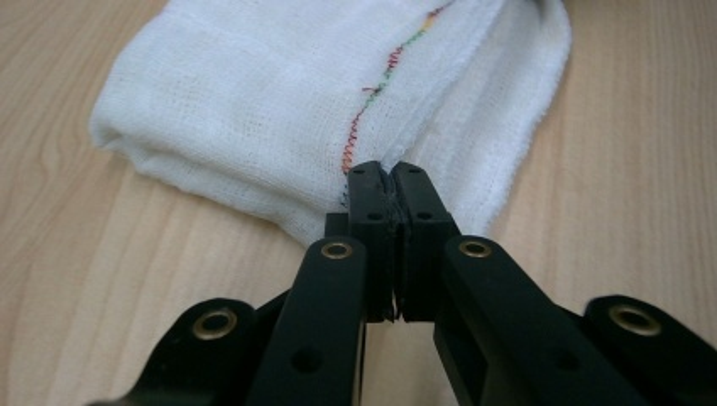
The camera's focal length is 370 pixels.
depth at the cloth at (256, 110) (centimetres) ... 11.6
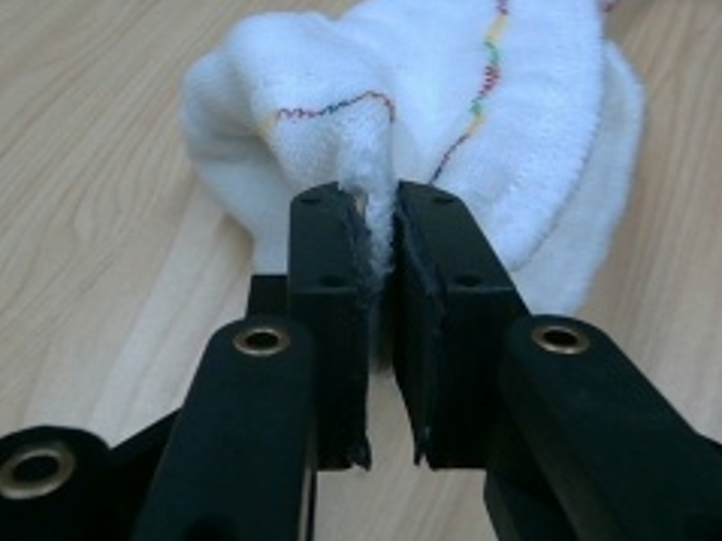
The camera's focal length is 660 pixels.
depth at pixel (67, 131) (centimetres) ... 24.2
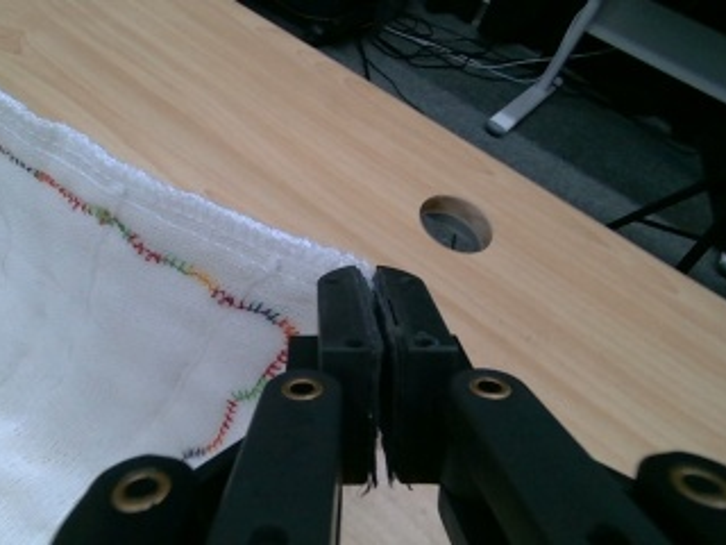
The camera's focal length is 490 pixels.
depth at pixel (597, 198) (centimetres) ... 157.2
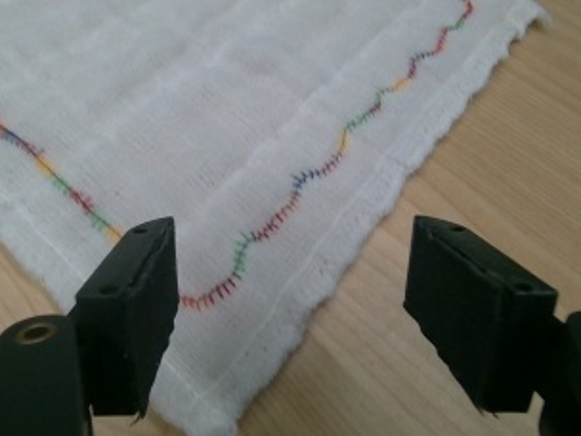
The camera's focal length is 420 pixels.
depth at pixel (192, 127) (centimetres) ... 16.7
